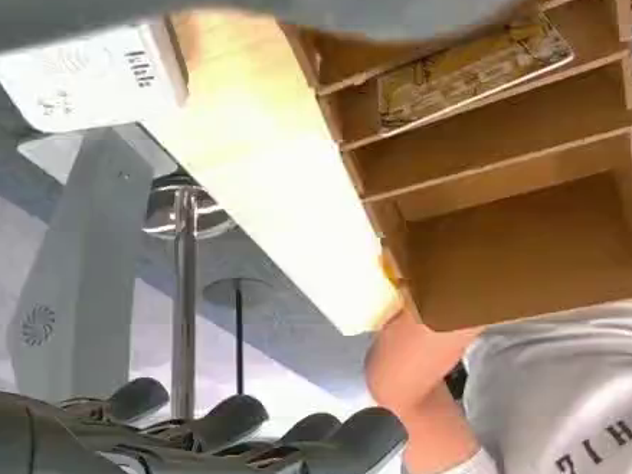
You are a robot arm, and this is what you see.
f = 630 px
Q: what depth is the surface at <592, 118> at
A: 23.7 centimeters.
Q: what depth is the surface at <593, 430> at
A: 82.6 centimeters.
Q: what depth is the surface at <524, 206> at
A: 31.0 centimeters.
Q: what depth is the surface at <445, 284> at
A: 30.9 centimeters.
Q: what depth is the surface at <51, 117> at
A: 30.2 centimeters.
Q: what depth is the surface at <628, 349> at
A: 86.3 centimeters.
